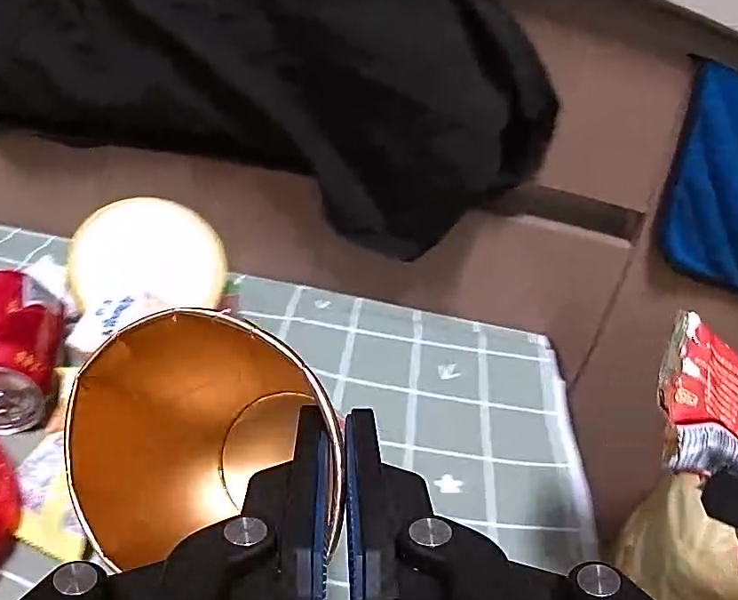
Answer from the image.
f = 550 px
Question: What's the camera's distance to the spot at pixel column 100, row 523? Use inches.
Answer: 4.3 in

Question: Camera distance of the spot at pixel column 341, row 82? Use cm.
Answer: 33.9 cm

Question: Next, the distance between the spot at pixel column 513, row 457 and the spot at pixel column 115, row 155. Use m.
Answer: 0.377 m

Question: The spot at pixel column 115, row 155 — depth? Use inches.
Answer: 15.9 in

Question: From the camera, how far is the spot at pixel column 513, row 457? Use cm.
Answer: 32.2 cm

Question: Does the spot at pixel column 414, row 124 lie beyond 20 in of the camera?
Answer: no

